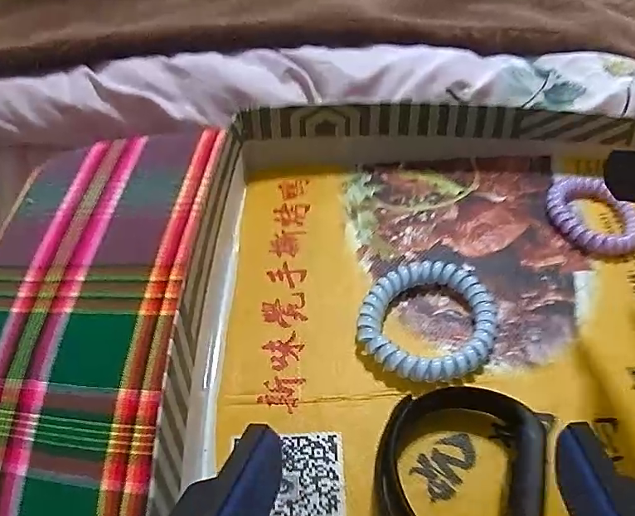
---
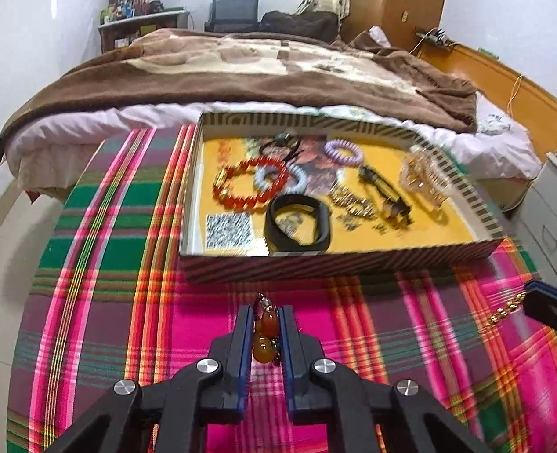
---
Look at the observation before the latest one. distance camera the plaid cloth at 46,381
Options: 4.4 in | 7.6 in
7.6 in
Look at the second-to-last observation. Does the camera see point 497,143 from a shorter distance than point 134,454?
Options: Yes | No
No
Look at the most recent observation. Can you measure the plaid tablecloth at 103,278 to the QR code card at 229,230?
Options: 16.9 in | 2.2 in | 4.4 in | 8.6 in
4.4 in
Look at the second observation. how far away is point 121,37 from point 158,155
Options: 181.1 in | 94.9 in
94.9 in
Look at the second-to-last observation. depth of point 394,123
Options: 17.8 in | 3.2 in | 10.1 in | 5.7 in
10.1 in
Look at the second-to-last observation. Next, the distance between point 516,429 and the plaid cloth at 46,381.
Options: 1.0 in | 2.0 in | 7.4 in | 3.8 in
7.4 in
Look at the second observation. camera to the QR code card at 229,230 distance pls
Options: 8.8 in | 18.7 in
8.8 in
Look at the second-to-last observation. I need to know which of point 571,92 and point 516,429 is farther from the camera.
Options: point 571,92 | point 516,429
point 571,92
